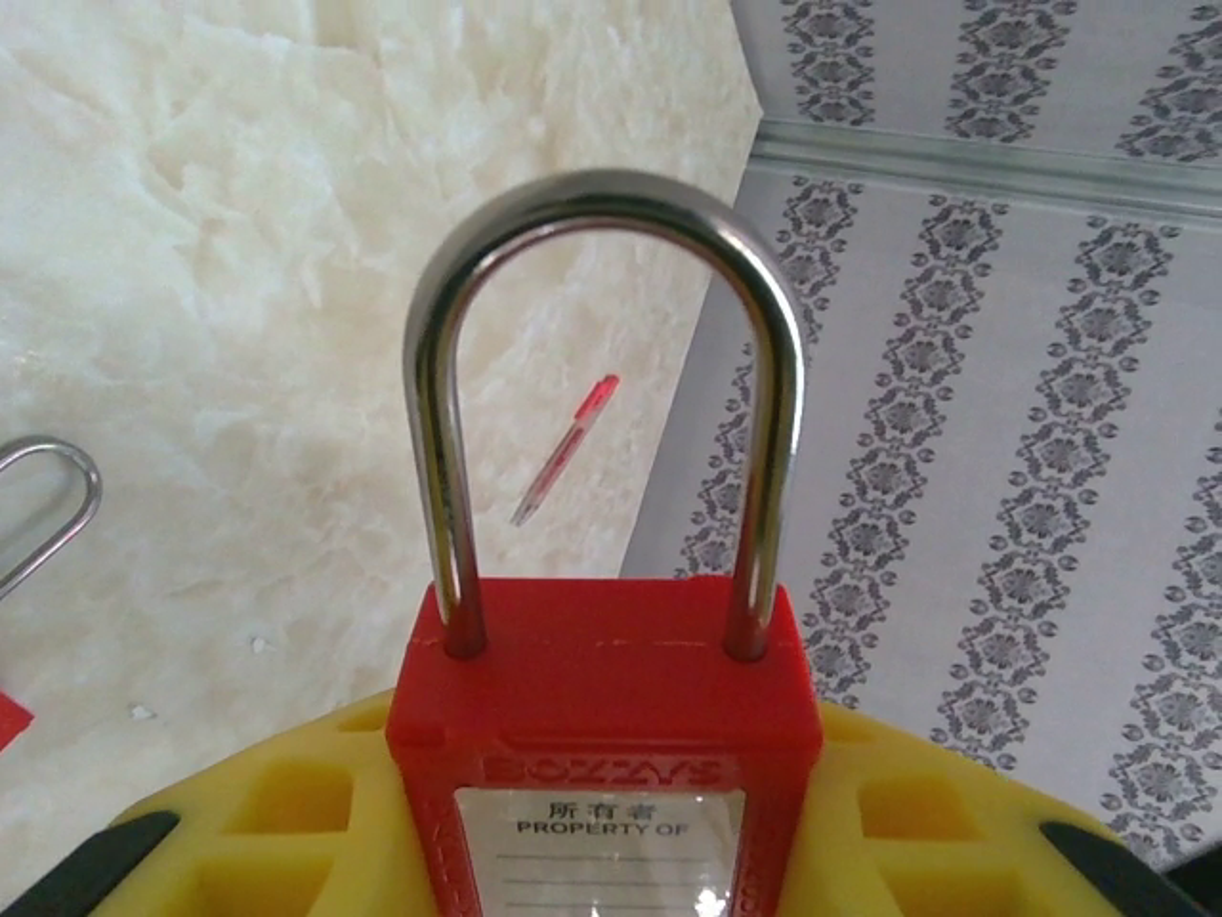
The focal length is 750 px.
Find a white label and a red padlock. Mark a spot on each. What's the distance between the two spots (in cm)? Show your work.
White label: at (558, 854), depth ≈ 7.5 cm
Red padlock: at (608, 755), depth ≈ 6.7 cm
Gap across the image ≈ 1.4 cm
Depth gap = 7.5 - 6.7 = 0.8 cm
Distance = √(gap across the image² + depth gap²) = √(1.4² + 0.8²) = 1.6 cm
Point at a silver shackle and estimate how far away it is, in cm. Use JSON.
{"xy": [608, 199], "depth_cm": 5.5}
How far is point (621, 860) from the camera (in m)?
0.075
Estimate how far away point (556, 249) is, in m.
0.441
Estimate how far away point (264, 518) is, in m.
0.295
